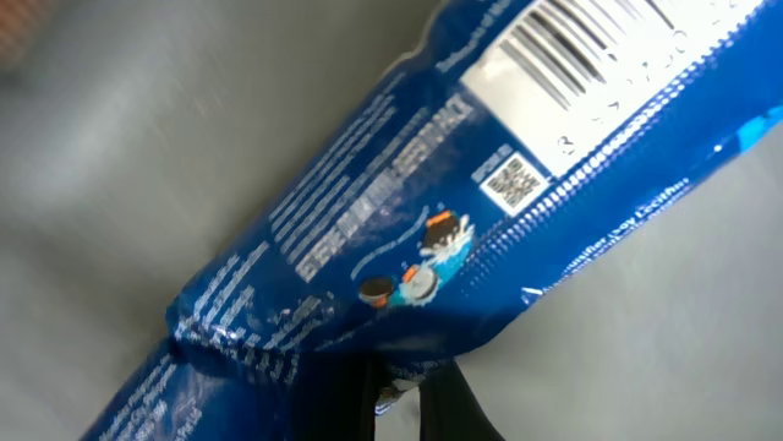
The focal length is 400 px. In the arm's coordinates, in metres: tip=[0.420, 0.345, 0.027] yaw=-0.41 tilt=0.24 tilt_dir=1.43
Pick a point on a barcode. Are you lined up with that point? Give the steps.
Barcode: at (585, 55)
Where the gripper would land: (389, 362)
Gap right in the picture ≈ 0.030 m
Gap up in the picture ≈ 0.066 m
Picture right, in the arm's axes = (cos(yaw), sin(yaw)) = (cos(-0.41), sin(-0.41)) = (0.917, -0.399)
Picture up, in the arm's axes = (-sin(yaw), cos(yaw)) = (0.399, 0.917)
Move = gap right * picture right + gap up * picture up = 0.030 * (0.917, -0.399) + 0.066 * (0.399, 0.917) = (0.054, 0.049) m
Target = tip + move = (0.420, 0.345) + (0.054, 0.049) = (0.474, 0.394) m
Distance to move = sqrt(0.054^2 + 0.049^2) = 0.073 m
Lined up (within 0.02 m)? 0.073 >= 0.02, so no
